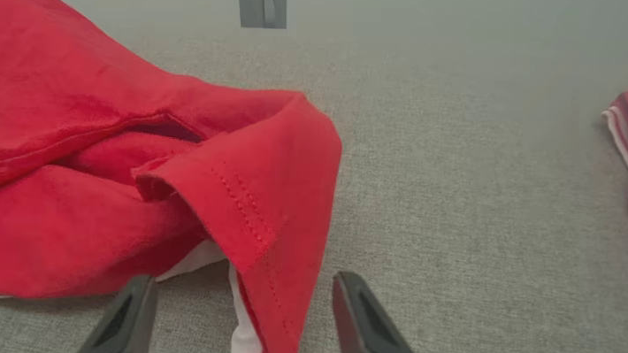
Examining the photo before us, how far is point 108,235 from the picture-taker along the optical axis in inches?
5.92

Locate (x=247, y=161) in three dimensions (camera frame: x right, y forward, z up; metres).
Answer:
(-0.020, 0.132, 0.005)

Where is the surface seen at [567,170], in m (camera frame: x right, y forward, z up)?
(0.130, 0.252, 0.002)

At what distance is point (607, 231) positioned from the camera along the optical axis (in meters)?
0.218

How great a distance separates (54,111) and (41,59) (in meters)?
0.038

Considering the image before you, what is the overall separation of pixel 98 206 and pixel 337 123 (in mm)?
156

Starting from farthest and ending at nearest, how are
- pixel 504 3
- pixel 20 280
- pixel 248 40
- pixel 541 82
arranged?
pixel 504 3
pixel 248 40
pixel 541 82
pixel 20 280

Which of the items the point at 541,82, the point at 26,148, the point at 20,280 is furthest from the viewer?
the point at 541,82

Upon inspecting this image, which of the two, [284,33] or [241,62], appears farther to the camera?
[284,33]

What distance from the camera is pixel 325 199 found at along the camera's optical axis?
163 millimetres

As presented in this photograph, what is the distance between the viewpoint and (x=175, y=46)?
14.62 inches

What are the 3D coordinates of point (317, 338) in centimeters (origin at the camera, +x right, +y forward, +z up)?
(0.2, 16.5, -6.2)

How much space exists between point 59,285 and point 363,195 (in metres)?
0.145

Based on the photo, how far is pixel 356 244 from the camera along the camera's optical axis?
0.656 ft

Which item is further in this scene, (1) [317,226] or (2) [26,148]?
(2) [26,148]

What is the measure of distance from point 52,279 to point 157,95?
0.334 ft

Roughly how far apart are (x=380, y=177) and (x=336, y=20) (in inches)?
20.40

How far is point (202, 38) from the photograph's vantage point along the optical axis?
0.386 metres

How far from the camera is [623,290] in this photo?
7.60 inches

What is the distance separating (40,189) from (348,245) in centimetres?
13.8

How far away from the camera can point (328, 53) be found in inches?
14.34

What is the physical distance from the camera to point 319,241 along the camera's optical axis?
158 mm
